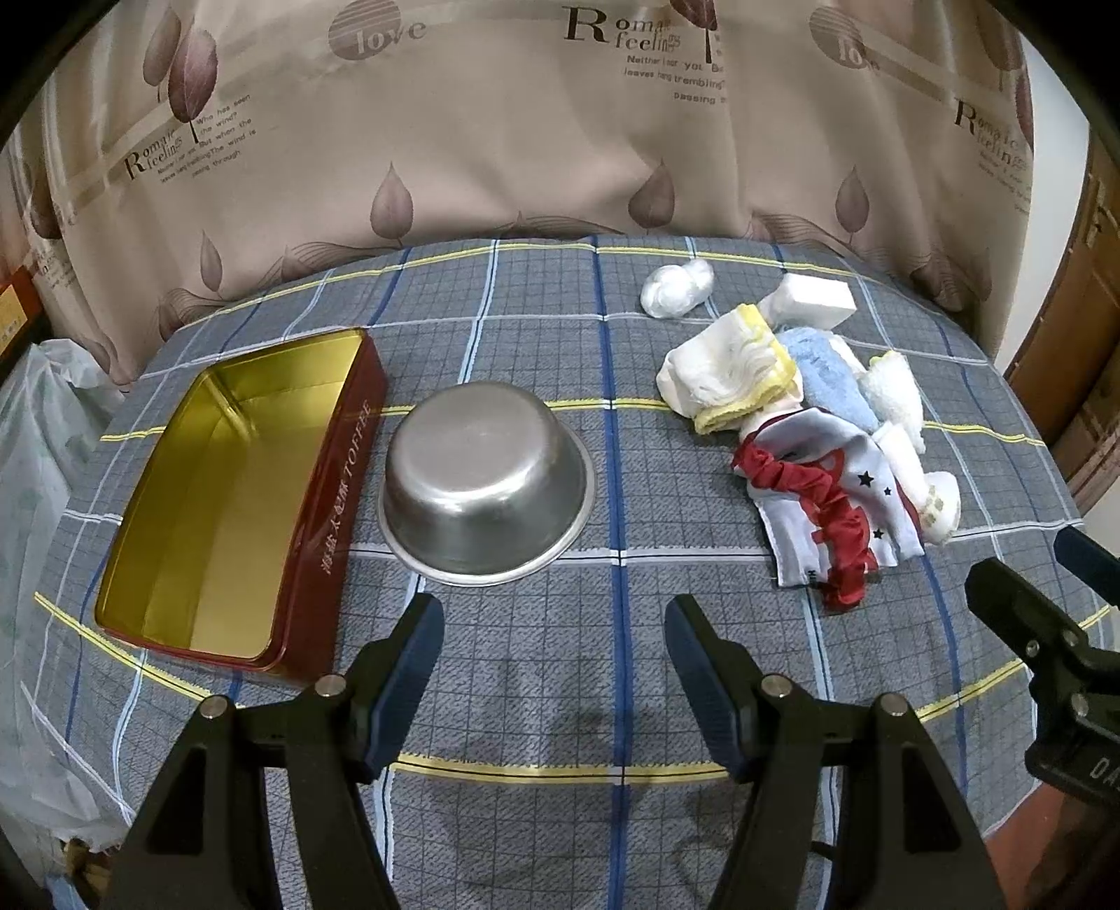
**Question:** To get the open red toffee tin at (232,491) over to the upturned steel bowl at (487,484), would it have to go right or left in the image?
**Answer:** right

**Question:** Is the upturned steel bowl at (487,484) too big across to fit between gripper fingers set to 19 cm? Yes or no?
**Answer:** No

